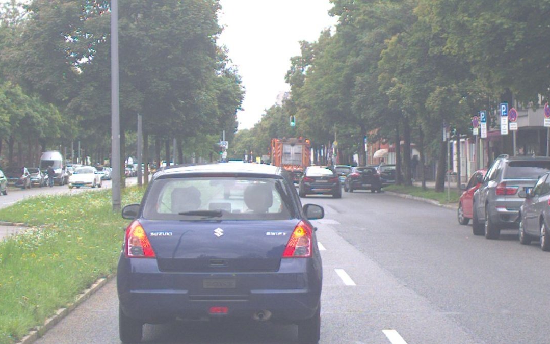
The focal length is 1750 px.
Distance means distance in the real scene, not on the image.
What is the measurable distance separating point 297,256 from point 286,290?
0.30 metres

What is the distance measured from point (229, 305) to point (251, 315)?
202 mm

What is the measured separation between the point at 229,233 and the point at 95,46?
42.7 meters

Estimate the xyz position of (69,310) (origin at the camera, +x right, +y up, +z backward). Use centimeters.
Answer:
(-193, -129, -1636)

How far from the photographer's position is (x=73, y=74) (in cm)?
5720

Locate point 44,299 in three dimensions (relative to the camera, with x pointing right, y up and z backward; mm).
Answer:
(-2125, -1173, -16094)

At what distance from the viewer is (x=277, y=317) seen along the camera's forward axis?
44.2 ft

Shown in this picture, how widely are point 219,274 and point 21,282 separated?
4413 mm

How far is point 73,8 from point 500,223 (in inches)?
889

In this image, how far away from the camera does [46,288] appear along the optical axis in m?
17.2

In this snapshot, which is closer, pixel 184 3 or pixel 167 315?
pixel 167 315

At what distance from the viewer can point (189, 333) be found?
1408cm

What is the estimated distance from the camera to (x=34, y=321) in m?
14.5

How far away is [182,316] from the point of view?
1344 cm

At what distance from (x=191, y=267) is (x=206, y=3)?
43.6m

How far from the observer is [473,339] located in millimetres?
15312

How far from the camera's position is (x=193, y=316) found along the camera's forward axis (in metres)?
13.4

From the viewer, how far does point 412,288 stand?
71.9 ft

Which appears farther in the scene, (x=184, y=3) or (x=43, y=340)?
(x=184, y=3)

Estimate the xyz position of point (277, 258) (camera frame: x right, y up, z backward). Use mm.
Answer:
(16, -665, -13590)
